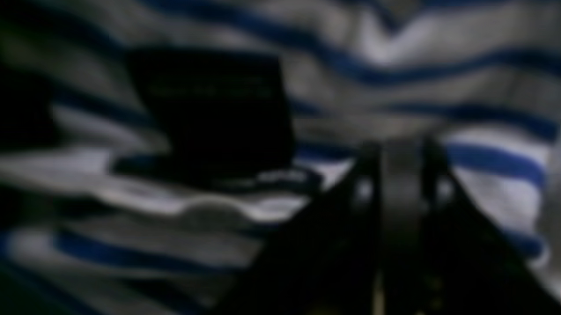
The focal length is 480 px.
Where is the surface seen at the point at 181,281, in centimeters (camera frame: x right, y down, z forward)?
(-3.0, 4.0, 16.1)

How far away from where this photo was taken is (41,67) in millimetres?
172

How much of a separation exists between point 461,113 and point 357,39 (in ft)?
0.135

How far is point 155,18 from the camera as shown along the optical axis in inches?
6.59

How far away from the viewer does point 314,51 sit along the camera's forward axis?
159 millimetres

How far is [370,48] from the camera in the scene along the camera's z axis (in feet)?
0.510

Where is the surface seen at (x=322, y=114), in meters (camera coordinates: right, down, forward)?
(0.014, -0.014, 0.158)

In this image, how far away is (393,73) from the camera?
15.4cm

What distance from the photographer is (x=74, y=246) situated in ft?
0.541

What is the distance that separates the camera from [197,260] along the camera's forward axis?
16.0 centimetres

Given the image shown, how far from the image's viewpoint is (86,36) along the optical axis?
0.170 m

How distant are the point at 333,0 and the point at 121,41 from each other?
6.7 cm

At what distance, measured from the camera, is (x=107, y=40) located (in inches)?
6.68

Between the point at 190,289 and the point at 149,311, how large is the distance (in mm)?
15

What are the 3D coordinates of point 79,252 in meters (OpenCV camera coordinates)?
(-0.060, 0.030, 0.164)
